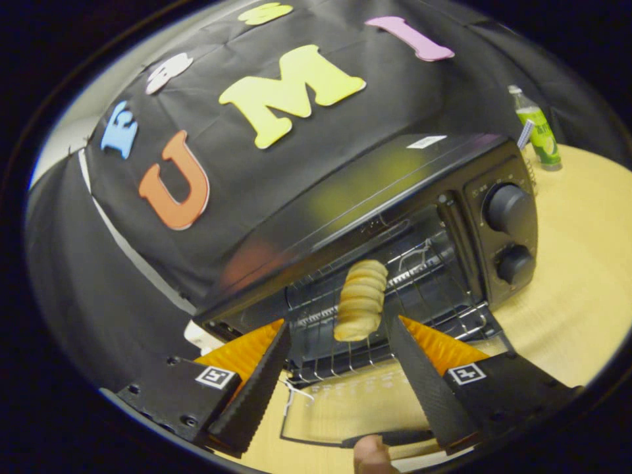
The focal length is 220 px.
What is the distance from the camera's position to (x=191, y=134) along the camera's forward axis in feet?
1.731

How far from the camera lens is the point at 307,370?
0.718 feet

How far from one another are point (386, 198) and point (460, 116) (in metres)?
0.561

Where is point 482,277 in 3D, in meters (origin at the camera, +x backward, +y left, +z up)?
(-0.130, -0.129, -0.036)

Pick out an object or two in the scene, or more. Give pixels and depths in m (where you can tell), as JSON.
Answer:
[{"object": "bread roll", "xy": [362, 299]}, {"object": "green bottle", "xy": [538, 131]}, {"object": "wooden table", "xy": [592, 263]}, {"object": "wire rack", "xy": [415, 296]}, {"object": "toaster oven", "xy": [375, 217], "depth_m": 0.110}]

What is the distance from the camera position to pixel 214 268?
2.186ft

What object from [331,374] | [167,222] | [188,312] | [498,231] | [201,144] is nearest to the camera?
[498,231]

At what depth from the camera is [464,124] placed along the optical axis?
0.399 metres

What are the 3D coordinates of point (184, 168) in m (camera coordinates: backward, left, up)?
(-0.562, 0.423, 0.249)

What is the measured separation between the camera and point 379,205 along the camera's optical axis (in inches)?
4.39

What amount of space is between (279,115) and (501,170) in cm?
54.7

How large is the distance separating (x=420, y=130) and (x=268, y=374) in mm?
584

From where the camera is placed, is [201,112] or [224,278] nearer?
[224,278]

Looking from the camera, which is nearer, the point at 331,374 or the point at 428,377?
the point at 428,377

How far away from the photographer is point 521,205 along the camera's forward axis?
0.082 meters

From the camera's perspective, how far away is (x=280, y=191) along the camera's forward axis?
0.540m

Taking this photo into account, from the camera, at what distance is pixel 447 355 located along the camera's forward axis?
0.256 feet

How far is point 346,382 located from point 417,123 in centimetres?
61.0
